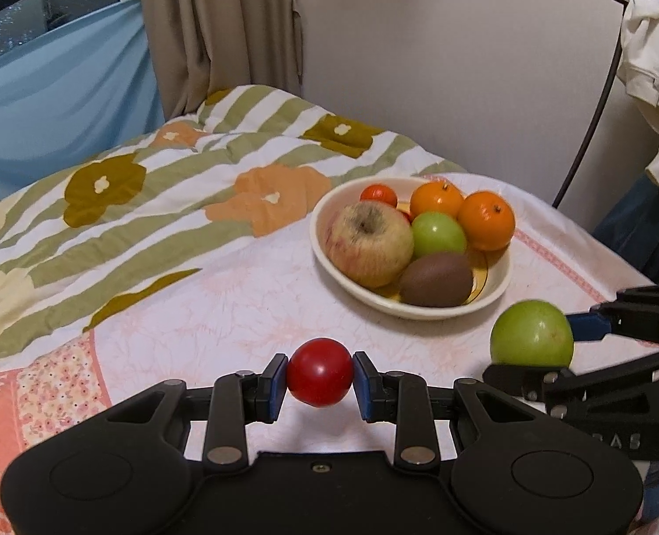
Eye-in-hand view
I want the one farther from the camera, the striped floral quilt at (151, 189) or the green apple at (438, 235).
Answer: The striped floral quilt.
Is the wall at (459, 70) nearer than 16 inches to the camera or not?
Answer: No.
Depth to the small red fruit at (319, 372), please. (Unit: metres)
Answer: 0.137 metres.
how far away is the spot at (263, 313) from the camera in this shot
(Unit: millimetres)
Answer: 275 millimetres.
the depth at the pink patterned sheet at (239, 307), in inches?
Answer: 11.0 inches.
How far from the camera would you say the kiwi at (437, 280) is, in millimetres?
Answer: 246 millimetres.
